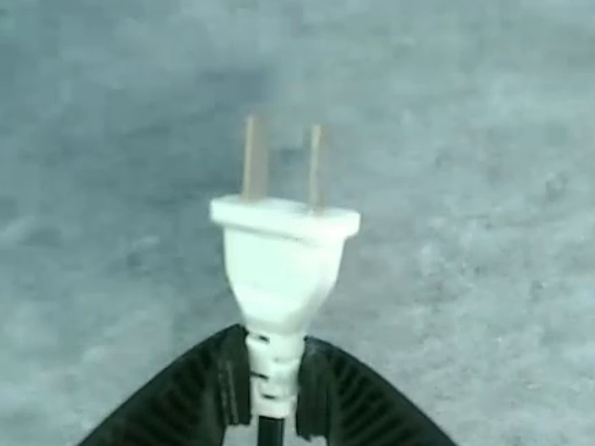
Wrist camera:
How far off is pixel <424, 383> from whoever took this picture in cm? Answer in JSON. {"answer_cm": 14.1}
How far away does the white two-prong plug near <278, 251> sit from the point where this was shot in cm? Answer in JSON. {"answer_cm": 10.6}
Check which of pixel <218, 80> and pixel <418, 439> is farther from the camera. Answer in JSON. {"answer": "pixel <218, 80>"}
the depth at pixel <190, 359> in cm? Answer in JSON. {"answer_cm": 11.1}
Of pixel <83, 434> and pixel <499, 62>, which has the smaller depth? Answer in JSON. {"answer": "pixel <499, 62>"}
